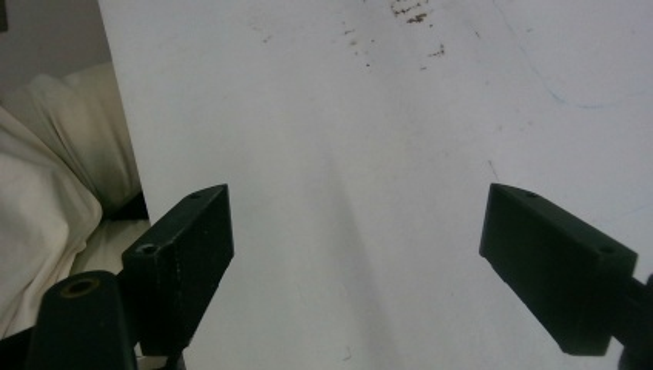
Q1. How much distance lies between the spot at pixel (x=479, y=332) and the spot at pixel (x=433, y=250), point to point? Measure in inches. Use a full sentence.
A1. A string stretched from the spot at pixel (x=479, y=332) to the spot at pixel (x=433, y=250) would measure 2.2 inches.

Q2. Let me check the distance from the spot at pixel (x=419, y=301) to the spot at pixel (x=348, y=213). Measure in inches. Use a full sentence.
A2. The segment joining the spot at pixel (x=419, y=301) and the spot at pixel (x=348, y=213) has a length of 2.8 inches.

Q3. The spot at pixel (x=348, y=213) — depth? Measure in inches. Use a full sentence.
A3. The spot at pixel (x=348, y=213) lies at roughly 8.9 inches from the camera.

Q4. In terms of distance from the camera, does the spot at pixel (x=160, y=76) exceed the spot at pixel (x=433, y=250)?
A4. Yes

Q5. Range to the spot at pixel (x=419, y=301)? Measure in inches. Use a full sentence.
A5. The estimated depth of the spot at pixel (x=419, y=301) from the camera is 8.3 inches.

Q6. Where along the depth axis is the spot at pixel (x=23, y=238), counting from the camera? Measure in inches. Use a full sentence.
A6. From the lens, the spot at pixel (x=23, y=238) is about 11.9 inches away.

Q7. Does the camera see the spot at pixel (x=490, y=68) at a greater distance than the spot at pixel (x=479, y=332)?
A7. Yes

